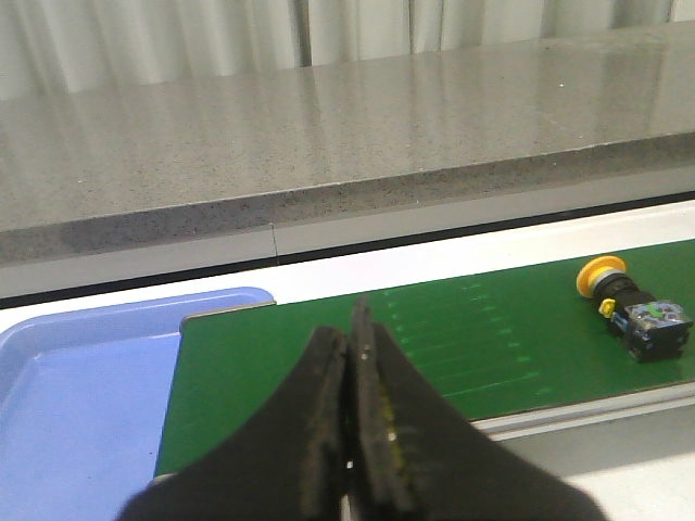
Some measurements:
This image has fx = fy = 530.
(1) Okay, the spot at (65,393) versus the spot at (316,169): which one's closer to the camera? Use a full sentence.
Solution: Comparing the spot at (65,393) with the spot at (316,169), the nearer to the camera is the spot at (65,393).
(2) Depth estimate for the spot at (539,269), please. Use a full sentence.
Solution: From where the picture was taken, the spot at (539,269) is about 45.2 centimetres away.
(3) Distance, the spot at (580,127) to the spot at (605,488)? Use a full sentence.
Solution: Going straight from the spot at (580,127) to the spot at (605,488) covers 45.0 centimetres.
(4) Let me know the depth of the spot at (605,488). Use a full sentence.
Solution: From the look of it, the spot at (605,488) is 35.1 centimetres from the camera.
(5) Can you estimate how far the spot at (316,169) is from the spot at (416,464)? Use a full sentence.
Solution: The vector from the spot at (416,464) to the spot at (316,169) has a length of 58.2 centimetres.
